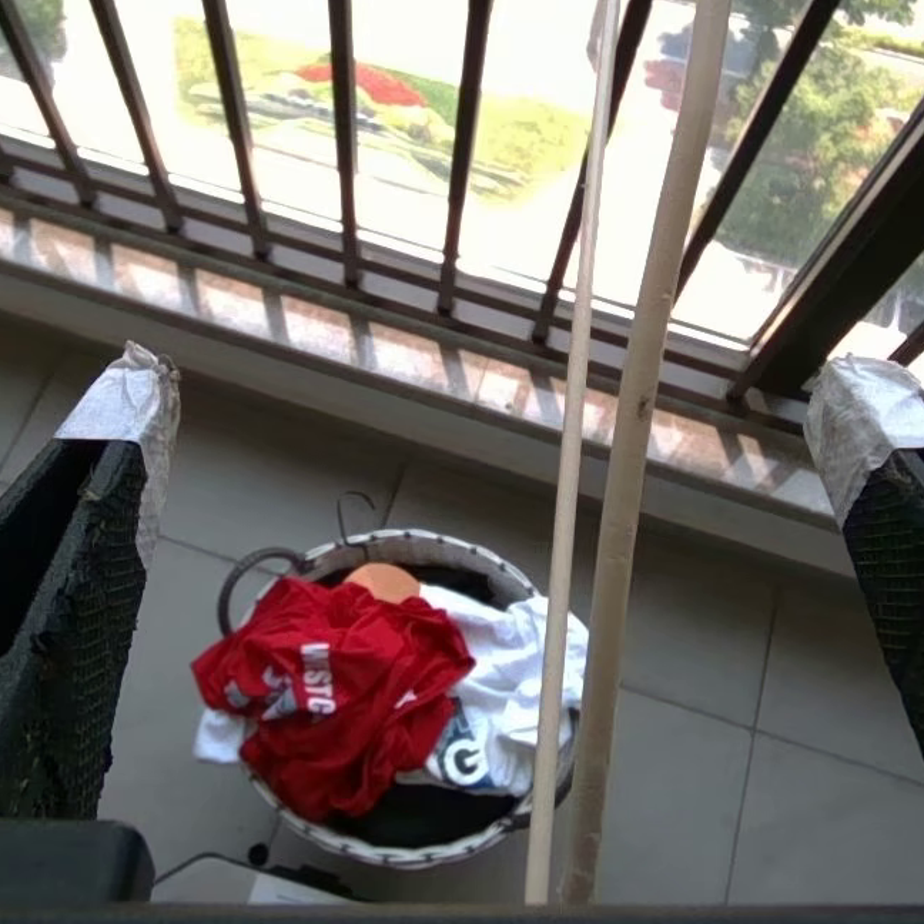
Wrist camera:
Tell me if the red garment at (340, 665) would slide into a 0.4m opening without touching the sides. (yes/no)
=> Yes
